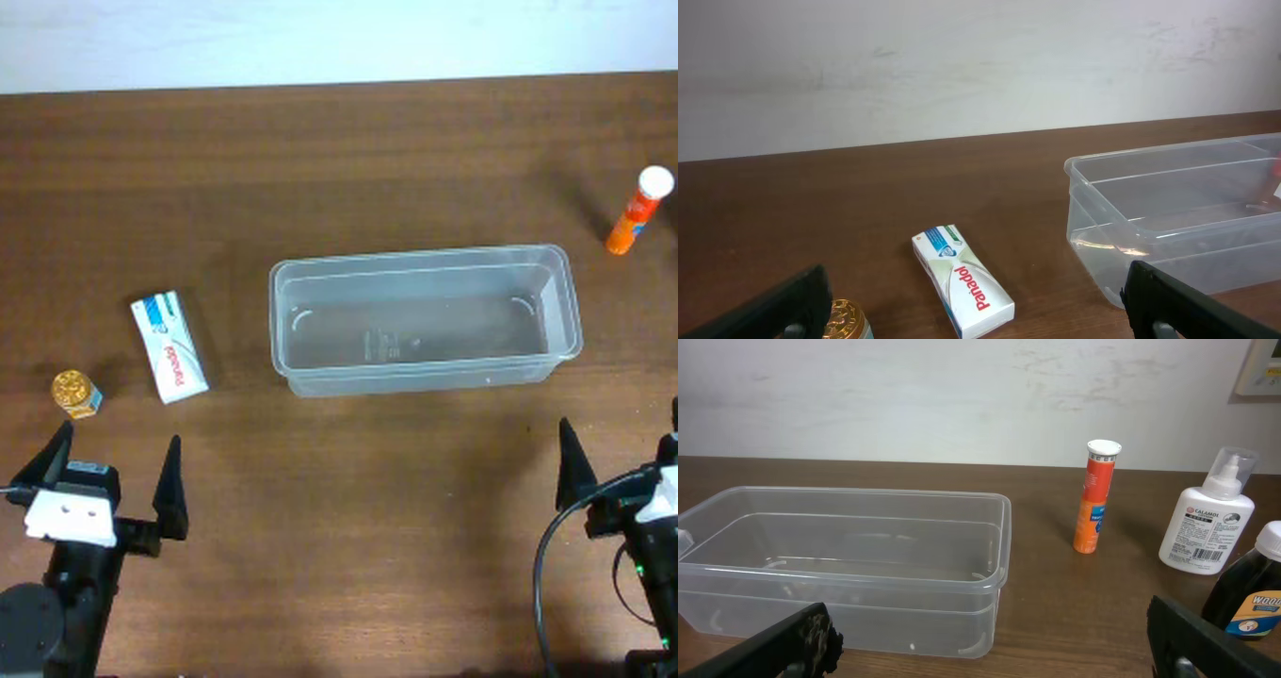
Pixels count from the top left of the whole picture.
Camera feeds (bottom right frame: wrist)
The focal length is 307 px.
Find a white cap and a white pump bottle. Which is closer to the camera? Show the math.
White cap: at (1270, 541), depth ~ 22.8 cm
White pump bottle: at (1207, 525), depth ~ 30.8 cm
Comparison: 22.8 < 30.8
Answer: white cap
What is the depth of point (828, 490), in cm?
33.3
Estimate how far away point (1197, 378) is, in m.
0.510
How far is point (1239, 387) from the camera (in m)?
0.507
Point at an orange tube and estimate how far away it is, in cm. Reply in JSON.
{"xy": [1094, 497], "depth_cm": 34.1}
